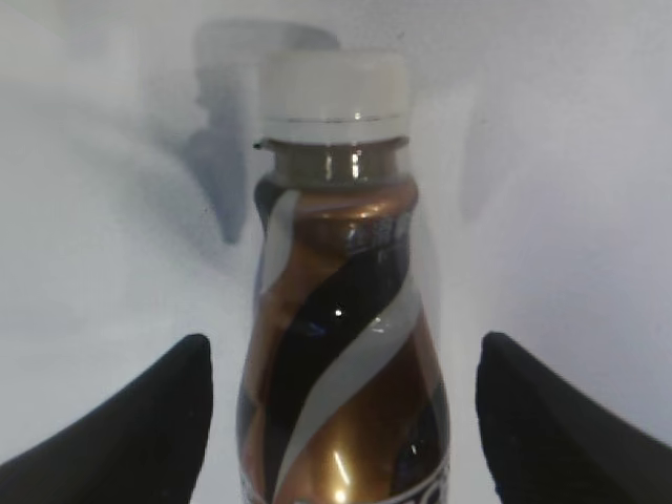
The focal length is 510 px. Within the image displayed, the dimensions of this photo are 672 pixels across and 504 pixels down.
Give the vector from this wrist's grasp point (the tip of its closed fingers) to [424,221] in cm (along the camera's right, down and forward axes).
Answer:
(2.4, -3.6, 3.1)

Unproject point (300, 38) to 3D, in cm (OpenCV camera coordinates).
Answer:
(-0.9, -4.9, 13.0)

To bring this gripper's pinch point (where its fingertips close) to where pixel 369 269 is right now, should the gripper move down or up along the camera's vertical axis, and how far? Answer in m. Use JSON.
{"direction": "up", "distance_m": 0.024}

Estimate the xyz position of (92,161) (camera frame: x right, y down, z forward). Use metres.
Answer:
(-0.064, -0.020, 0.137)

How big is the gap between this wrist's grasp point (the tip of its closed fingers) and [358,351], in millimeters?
12

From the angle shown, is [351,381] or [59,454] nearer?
[59,454]

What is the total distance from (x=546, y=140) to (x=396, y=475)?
96mm

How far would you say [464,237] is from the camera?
0.155 m

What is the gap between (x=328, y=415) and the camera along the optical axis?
11.3 cm

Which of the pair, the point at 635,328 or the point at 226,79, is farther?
the point at 635,328

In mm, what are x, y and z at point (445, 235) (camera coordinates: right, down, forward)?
(32, 0, 154)

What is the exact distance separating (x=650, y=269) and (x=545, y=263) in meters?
0.035

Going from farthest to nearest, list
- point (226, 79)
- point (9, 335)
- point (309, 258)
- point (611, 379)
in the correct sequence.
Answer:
point (611, 379), point (9, 335), point (226, 79), point (309, 258)

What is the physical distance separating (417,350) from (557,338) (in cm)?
7.7

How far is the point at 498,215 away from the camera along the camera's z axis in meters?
0.153

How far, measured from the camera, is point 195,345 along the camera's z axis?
0.360 ft

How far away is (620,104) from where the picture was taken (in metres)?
0.143

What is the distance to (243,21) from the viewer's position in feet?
0.418

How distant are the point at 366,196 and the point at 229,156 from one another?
5.1 cm

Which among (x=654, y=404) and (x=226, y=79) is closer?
(x=226, y=79)

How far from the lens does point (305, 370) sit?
114 millimetres

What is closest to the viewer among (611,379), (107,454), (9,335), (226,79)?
(107,454)

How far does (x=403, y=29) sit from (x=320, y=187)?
0.054 metres

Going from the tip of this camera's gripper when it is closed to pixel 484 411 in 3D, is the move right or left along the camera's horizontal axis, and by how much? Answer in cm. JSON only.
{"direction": "right", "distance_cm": 3.0}

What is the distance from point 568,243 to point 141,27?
133mm

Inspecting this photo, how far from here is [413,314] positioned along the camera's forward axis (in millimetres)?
118

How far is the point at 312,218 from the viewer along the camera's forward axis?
10.6 centimetres
